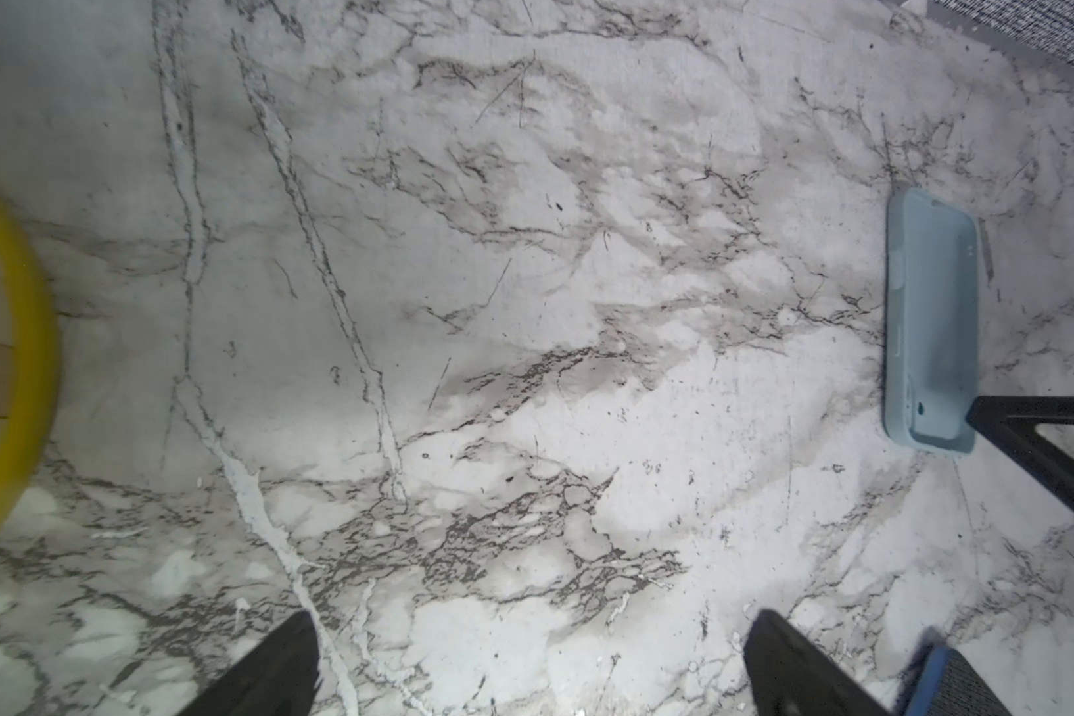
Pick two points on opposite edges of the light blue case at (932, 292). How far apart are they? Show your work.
Physical size ≈ 15.4 cm
Endpoints: (929, 450), (934, 199)
Apparent size = √((934 − 929)² + (450 − 199)²) = 251 px
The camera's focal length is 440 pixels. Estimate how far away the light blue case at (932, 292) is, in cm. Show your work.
Depth = focal length × physical size ÷ apparent size = 440 × 15.4 ÷ 251 = 27.0 cm
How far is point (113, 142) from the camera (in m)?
0.15
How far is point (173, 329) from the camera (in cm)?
14.8
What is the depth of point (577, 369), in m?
0.20
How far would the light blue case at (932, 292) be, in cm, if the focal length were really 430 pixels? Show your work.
Depth = focal length × physical size ÷ apparent size = 430 × 15.4 ÷ 251 = 26.4 cm
